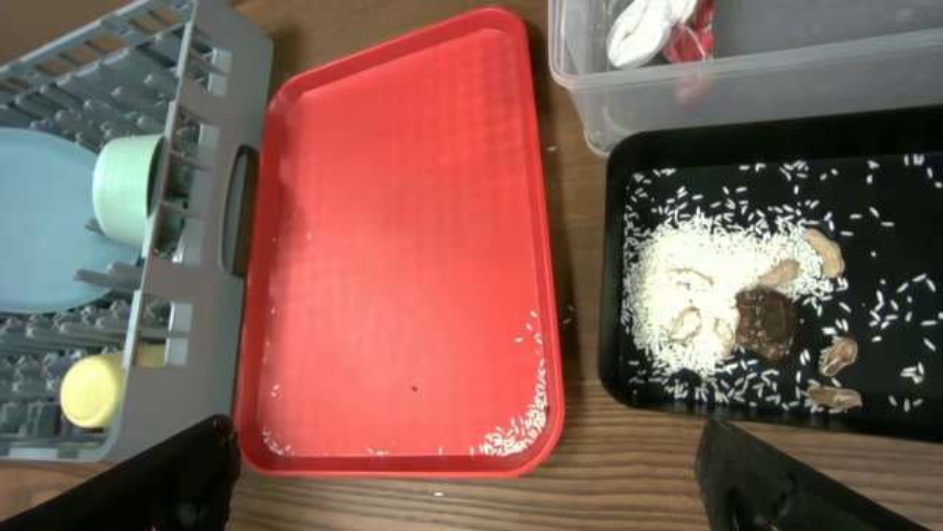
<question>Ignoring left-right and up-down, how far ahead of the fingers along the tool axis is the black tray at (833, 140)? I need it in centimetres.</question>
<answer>~23.8 centimetres</answer>
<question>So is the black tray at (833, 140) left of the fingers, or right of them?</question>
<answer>Right</answer>
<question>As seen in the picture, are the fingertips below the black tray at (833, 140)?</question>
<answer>Yes</answer>
